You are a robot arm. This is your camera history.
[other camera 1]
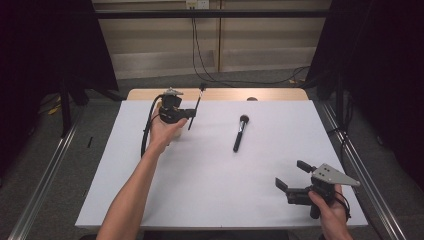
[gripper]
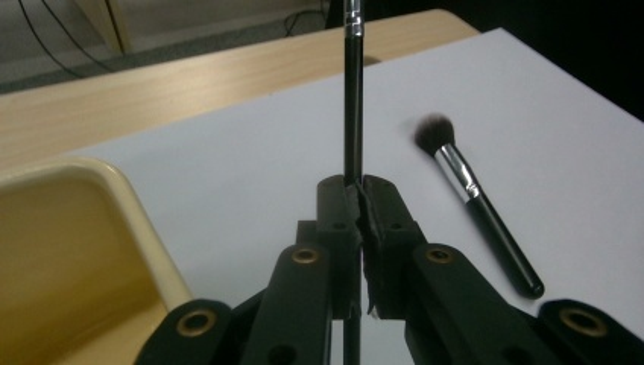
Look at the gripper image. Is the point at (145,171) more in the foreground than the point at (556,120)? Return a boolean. true
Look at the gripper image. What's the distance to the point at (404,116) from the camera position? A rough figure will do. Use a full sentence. The point at (404,116) is at a depth of 317 millimetres.
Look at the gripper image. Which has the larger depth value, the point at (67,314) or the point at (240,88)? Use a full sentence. Of the point at (67,314) and the point at (240,88), the one with the larger depth is the point at (240,88).
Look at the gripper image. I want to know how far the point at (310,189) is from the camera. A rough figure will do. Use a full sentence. The camera is separated from the point at (310,189) by 243 millimetres.
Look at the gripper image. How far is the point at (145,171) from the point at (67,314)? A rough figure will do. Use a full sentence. The estimated distance from the point at (67,314) to the point at (145,171) is 103 millimetres.
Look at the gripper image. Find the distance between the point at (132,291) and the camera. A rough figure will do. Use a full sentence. The point at (132,291) lies at roughly 161 millimetres from the camera.
